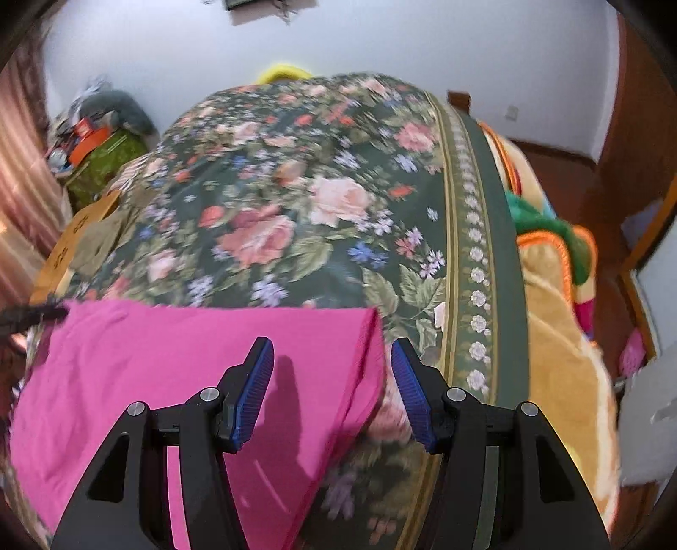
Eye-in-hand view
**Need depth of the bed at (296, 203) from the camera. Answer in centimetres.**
Roughly 21.9cm.

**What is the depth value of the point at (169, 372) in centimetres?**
Roughly 14.3cm.

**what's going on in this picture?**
a black gripper with blue pads is over a bed with a dark green floral cover, with a bright pink cloth lying on it and more fabric and clutter around the edges.

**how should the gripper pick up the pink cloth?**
pinch it by an edge or corner and lift gently

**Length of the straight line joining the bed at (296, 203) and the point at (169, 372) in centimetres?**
Roughly 16.8cm.

